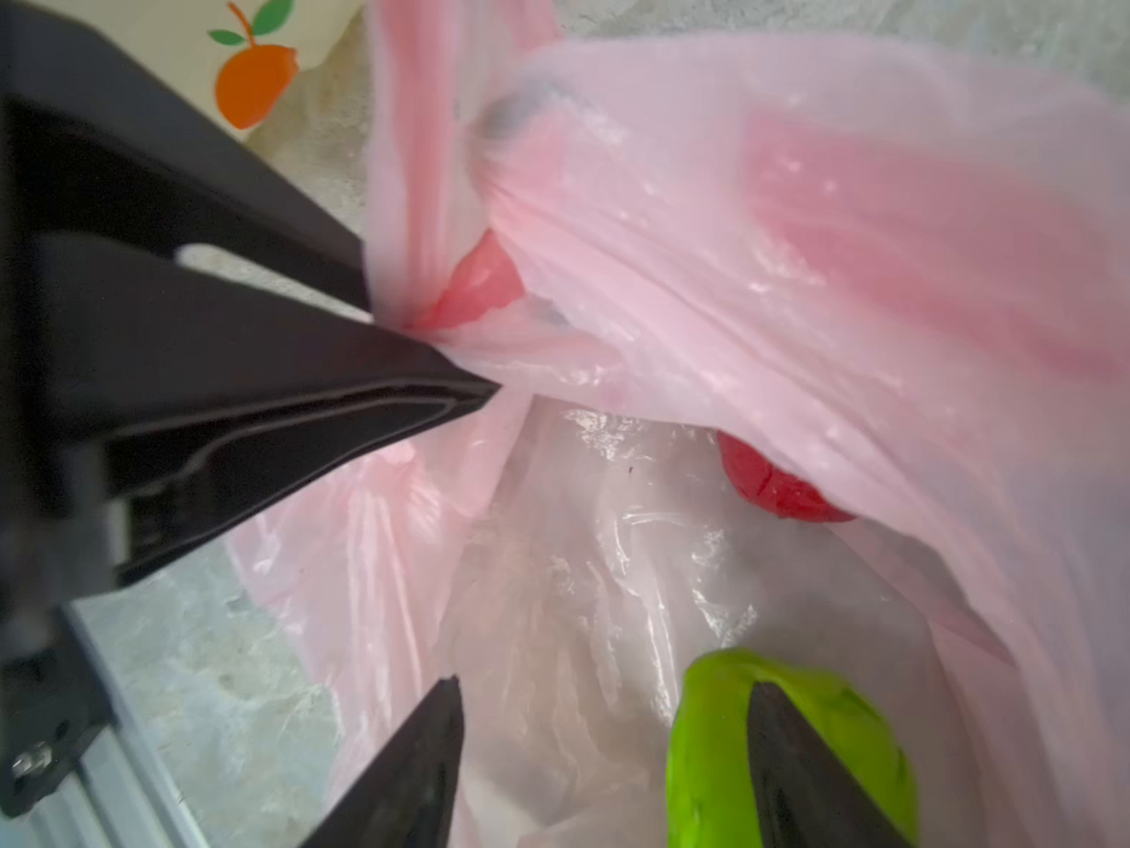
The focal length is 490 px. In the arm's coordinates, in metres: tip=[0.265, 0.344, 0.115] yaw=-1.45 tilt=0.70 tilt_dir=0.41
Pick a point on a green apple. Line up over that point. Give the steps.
Green apple: at (708, 740)
Spot straight below the gripper: (677, 624)
Gap right in the image ≈ 0.014 m
Gap up in the image ≈ -0.024 m
Image right, in the arm's axes = (cos(yaw), sin(yaw)) = (cos(-1.45), sin(-1.45)) = (0.121, -0.993)
Image up, in the arm's axes = (-sin(yaw), cos(yaw)) = (0.993, 0.121)
Move = gap right · image right + gap up · image up = 0.014 · (0.121, -0.993) + (-0.024) · (0.993, 0.121) = (-0.022, -0.017) m
New position = tip + move = (0.265, 0.344) + (-0.022, -0.017) = (0.243, 0.327) m
Length of the move = √((-0.022)² + (-0.017)²) = 0.028 m
Lined up to begin with (within 0.02 m)? 0.028 ≥ 0.02, so no
